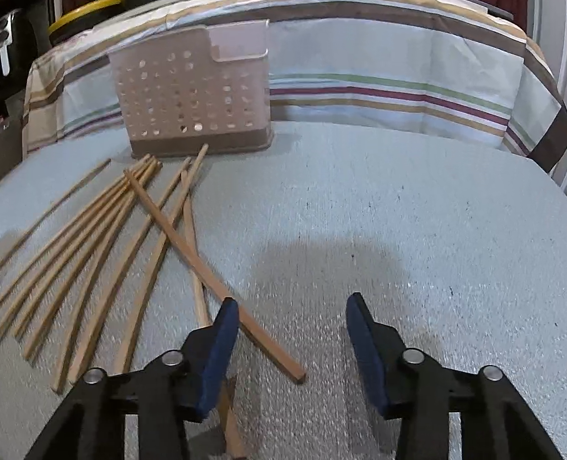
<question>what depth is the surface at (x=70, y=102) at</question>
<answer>Depth: 49.5 centimeters.</answer>
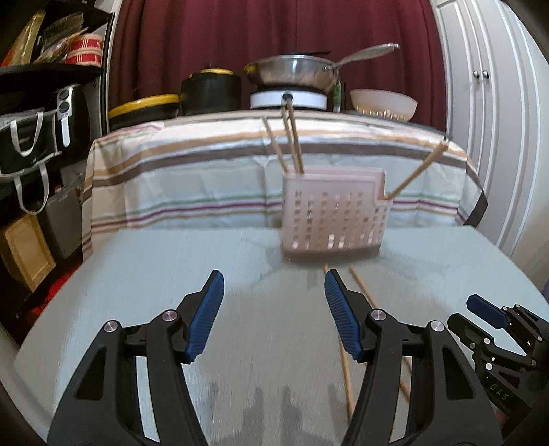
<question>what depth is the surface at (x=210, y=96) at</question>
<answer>Depth: 57.2 centimeters.</answer>
